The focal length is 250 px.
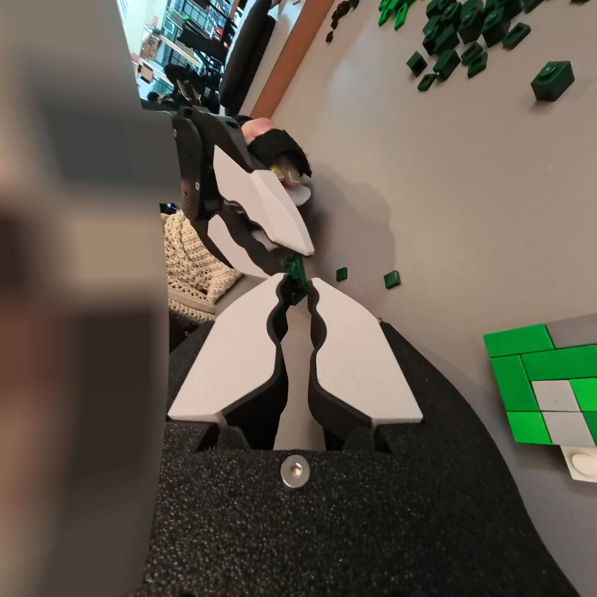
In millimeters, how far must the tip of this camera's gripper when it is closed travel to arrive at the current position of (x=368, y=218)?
70

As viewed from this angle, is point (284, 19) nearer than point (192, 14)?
Yes

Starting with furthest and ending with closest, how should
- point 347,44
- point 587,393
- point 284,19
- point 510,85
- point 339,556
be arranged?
point 284,19 > point 347,44 > point 510,85 > point 587,393 > point 339,556

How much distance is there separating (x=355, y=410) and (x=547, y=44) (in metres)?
0.172

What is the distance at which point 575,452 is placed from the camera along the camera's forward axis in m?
0.067

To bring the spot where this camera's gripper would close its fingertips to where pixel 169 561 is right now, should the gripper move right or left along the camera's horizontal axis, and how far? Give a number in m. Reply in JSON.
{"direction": "left", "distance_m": 0.020}

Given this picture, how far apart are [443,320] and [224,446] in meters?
0.102

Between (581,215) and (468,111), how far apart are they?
0.270 feet

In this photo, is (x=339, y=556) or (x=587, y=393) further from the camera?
(x=587, y=393)

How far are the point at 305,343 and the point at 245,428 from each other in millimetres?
123

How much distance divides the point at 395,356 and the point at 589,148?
0.102 m

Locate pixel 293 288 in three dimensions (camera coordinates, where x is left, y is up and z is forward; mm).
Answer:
(3, 6, 143)

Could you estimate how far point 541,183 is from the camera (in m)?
0.097

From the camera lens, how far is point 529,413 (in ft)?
0.235

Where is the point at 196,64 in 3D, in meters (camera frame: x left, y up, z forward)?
(1.832, 4.204, 4.506)

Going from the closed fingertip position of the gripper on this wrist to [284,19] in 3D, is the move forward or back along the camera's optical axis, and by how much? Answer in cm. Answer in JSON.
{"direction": "forward", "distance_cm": 25.2}

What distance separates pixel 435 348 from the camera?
11.3 cm

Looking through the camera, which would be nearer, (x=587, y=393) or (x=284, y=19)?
(x=587, y=393)

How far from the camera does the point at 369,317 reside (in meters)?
0.097

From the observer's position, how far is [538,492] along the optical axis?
0.077 m

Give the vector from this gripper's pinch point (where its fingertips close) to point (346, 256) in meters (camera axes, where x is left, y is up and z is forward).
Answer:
(-0.034, 0.020, 0.034)

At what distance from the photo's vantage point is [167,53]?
4.475m

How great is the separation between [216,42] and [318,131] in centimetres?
319.1

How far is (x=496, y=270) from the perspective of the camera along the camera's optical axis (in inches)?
4.01

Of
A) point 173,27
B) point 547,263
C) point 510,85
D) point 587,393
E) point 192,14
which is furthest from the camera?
point 173,27

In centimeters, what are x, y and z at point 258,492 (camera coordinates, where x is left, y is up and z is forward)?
(0.7, -3.6, 4.6)

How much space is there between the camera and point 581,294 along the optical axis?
8.1 cm
